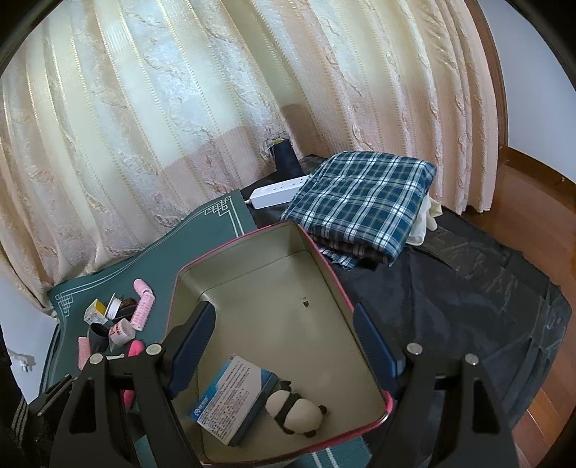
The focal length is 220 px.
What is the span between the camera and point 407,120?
19.85 inches

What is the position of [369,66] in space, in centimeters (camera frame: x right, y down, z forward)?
(23.3, -48.6, 41.9)

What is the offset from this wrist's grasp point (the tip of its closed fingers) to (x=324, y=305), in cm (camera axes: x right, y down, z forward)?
(4.3, 2.8, 10.0)

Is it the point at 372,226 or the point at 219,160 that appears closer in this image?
the point at 372,226

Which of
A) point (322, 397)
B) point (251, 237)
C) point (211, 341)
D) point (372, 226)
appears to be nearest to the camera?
point (322, 397)

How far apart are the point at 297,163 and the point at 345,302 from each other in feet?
1.267

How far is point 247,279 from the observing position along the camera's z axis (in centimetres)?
30.6

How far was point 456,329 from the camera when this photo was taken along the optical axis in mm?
148

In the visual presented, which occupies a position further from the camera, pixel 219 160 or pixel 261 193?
pixel 219 160

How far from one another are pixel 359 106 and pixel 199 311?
25.27 inches

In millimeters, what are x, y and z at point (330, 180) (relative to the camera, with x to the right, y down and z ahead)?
(68, -94, 307)

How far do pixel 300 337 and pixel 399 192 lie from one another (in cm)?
19.0

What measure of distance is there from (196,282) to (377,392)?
0.863 ft

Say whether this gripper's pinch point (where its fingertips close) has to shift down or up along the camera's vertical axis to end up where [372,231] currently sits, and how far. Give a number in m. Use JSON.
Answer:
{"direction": "up", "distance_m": 0.051}

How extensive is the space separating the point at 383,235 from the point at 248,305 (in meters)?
0.180

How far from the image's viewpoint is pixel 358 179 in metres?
0.275

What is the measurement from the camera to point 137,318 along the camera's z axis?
0.985ft

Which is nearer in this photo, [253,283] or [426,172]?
[426,172]

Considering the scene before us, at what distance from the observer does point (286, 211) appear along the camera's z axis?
346 millimetres

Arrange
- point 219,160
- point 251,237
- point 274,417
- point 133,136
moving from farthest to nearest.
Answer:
point 219,160
point 133,136
point 251,237
point 274,417

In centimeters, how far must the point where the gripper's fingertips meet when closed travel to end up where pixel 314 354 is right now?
9.6

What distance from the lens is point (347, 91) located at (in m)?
0.388

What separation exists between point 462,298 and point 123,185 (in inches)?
25.21

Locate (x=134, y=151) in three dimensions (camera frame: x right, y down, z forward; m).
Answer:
(-0.339, -0.213, 0.384)

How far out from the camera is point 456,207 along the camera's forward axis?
87.1cm

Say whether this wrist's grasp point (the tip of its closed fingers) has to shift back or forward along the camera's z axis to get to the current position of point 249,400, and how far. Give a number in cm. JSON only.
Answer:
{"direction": "forward", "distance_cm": 2.7}

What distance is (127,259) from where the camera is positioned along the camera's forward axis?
53.5 centimetres
